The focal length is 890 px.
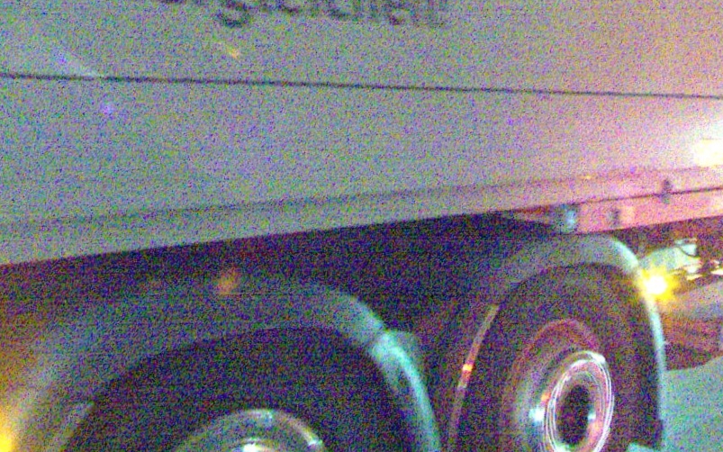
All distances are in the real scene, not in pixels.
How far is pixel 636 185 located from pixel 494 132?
2.75 feet

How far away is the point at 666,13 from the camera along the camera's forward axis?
311cm

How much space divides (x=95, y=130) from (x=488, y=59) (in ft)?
4.14

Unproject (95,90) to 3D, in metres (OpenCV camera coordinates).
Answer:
(-0.50, -0.25, 1.65)

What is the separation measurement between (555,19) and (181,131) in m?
1.41

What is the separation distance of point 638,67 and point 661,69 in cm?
15

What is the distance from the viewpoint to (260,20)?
6.32 feet

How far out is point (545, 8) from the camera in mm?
2666

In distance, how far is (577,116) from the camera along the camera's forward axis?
9.24ft

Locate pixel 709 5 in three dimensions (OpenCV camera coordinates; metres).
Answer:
(1.32, -0.80, 3.33)

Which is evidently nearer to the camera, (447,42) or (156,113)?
(156,113)

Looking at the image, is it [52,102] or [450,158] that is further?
[450,158]

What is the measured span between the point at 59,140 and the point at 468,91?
1254 mm

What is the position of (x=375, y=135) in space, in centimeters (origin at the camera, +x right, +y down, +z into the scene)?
(3, -22, 225)

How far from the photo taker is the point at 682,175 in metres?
3.40

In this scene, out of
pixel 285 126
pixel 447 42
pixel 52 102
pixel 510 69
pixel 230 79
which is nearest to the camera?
pixel 52 102

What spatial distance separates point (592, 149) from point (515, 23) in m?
0.53

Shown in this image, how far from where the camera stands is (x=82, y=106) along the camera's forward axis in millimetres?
1627

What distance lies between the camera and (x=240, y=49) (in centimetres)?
191

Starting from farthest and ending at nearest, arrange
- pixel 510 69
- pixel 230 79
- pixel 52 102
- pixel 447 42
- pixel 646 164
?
pixel 646 164, pixel 510 69, pixel 447 42, pixel 230 79, pixel 52 102

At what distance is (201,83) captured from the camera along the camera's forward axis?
71.4 inches

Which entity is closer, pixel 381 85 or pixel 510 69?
pixel 381 85

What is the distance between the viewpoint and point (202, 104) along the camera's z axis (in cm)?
181
